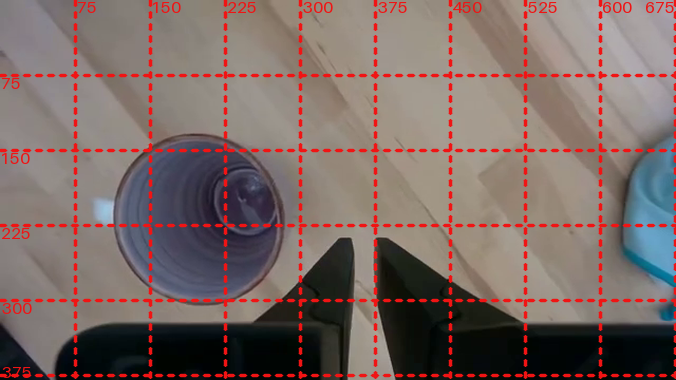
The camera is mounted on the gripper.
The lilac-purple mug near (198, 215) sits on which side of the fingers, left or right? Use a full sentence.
In this image, the lilac-purple mug near (198, 215) sits on the gripper's left.

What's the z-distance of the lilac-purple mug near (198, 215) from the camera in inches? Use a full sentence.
The z-distance from the camera to the lilac-purple mug near (198, 215) is 9.5 in.

